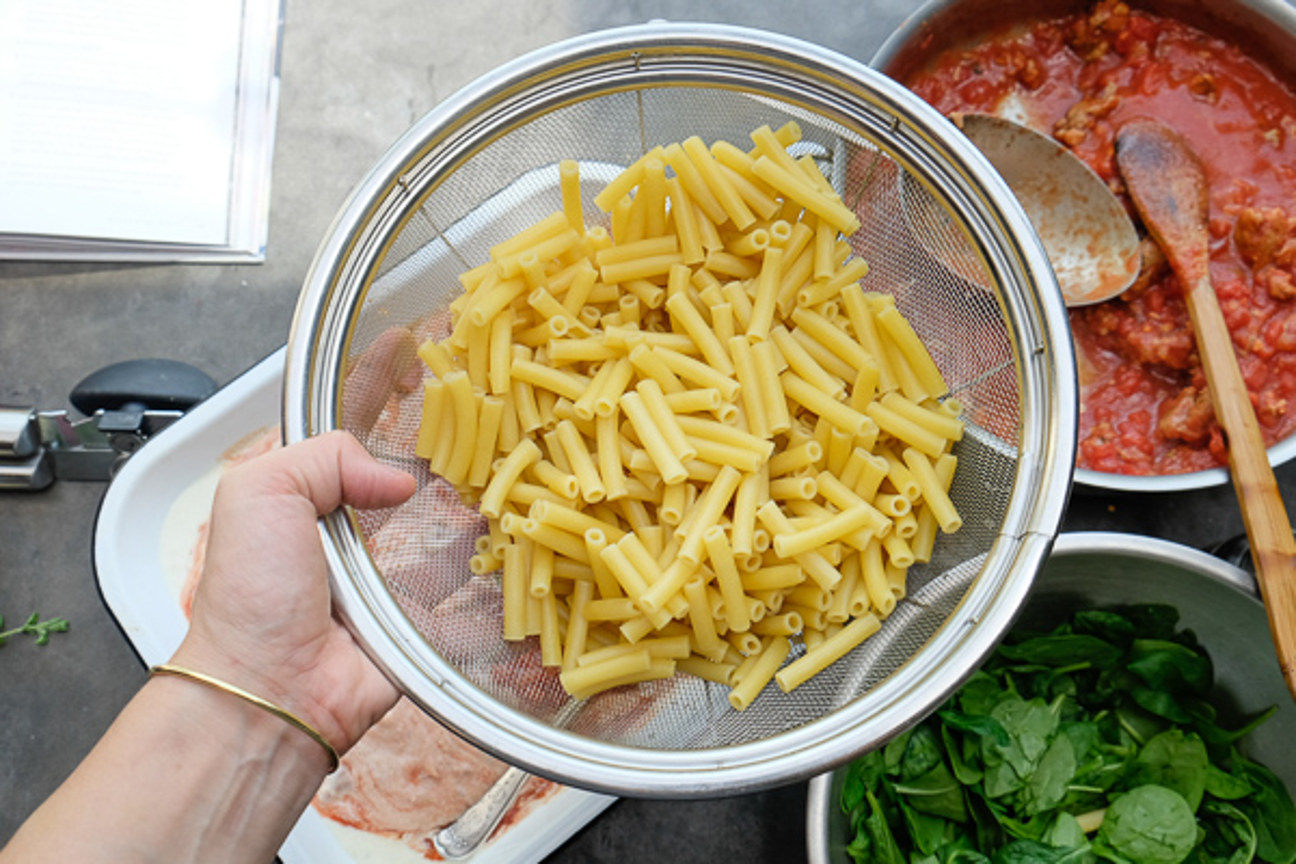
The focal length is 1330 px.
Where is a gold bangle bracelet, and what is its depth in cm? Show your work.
Position in the image: (253, 700)
Endpoints: (154, 666), (340, 759)
Span in pixels = √((340 − 154)² + (759 − 666)²) = 208 px
Physical span ≈ 6.1 cm
Distance = focal length × physical span ÷ span in pixels = 1330 × 6.1 ÷ 208 = 39.0 cm
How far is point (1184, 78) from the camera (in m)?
0.537
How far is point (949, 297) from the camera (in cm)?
45.9
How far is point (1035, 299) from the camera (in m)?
0.412
